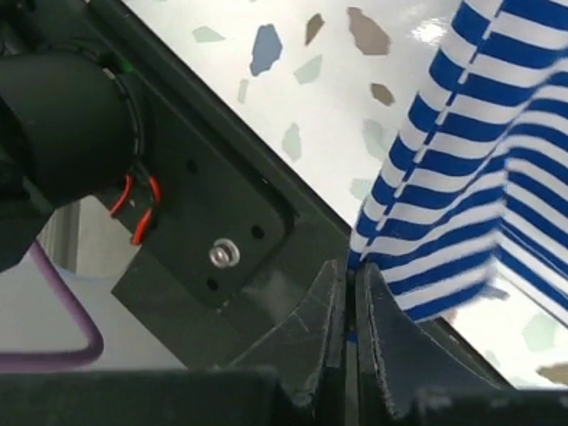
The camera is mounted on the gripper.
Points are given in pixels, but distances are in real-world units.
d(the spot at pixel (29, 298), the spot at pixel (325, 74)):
24.0 centimetres
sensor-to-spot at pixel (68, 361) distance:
25.9 centimetres
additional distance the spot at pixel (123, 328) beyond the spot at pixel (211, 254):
5.8 centimetres
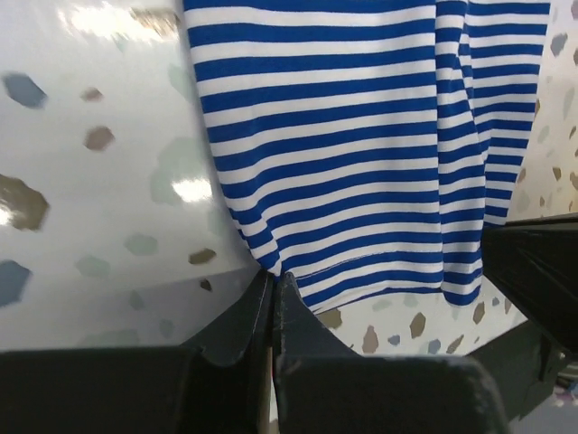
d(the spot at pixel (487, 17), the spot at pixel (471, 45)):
1.3 centimetres
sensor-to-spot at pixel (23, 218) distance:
10.0 centimetres
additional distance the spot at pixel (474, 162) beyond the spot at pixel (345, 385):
13.9 centimetres
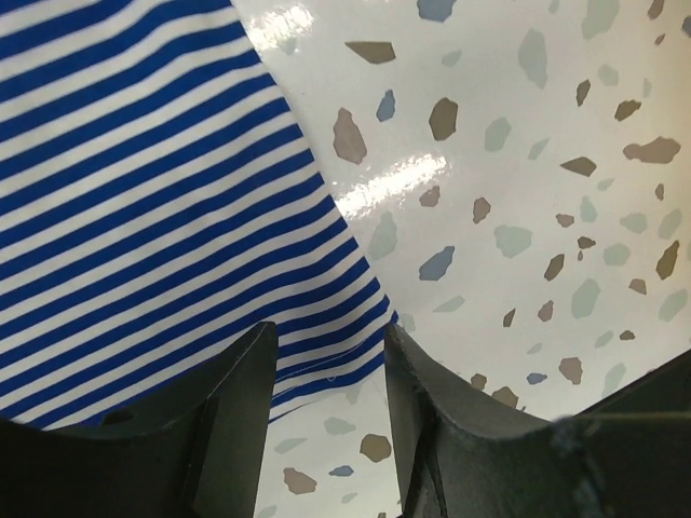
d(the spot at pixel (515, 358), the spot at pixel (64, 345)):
20.0 centimetres
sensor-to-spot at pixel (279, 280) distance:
17.1 centimetres
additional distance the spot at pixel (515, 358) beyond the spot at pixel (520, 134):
3.5 centimetres
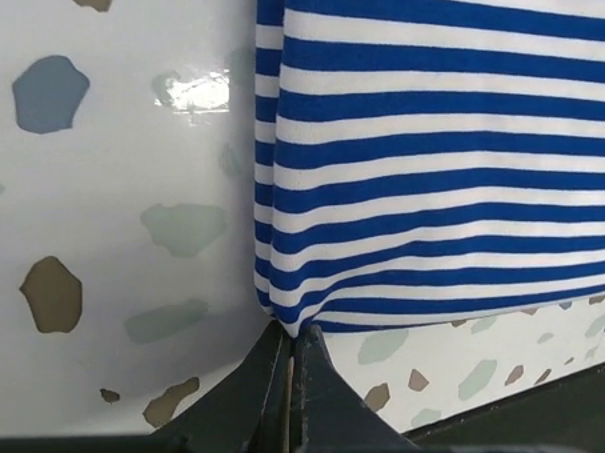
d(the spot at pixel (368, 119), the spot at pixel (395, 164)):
1.4 centimetres
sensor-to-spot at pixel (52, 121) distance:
10.4 centimetres
